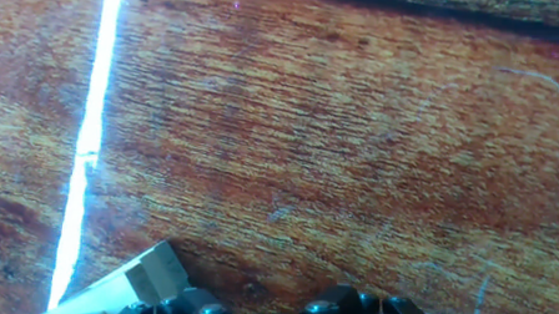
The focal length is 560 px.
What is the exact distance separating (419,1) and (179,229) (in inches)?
6.81

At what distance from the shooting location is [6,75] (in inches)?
13.08

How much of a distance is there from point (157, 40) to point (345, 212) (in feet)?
0.436

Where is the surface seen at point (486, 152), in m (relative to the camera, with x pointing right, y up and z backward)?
(0.093, 0.002, -0.255)

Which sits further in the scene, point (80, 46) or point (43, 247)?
point (43, 247)

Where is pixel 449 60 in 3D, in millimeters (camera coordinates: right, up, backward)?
(76, 43, -253)

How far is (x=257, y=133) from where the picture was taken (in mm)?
289

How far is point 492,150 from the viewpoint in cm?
25.4

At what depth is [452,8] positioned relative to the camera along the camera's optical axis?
249mm

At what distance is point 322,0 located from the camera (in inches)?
10.48

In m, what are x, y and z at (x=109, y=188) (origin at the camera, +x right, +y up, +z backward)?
(-0.097, -0.018, -0.323)

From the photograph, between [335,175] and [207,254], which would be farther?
[207,254]

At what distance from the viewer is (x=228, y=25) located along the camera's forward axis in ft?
0.928

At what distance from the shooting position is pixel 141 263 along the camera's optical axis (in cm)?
28.8

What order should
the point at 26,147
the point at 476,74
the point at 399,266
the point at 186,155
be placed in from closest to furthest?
the point at 476,74, the point at 399,266, the point at 186,155, the point at 26,147

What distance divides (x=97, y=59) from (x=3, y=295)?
16.9cm

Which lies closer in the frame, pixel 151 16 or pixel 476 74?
pixel 476 74

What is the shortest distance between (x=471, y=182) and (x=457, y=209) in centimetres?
1.4

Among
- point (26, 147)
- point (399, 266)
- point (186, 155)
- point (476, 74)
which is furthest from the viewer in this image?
point (26, 147)

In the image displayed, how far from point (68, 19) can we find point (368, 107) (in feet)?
0.572

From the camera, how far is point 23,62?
0.327m

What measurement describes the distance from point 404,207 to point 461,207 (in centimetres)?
2.5

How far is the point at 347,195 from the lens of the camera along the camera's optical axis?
279mm
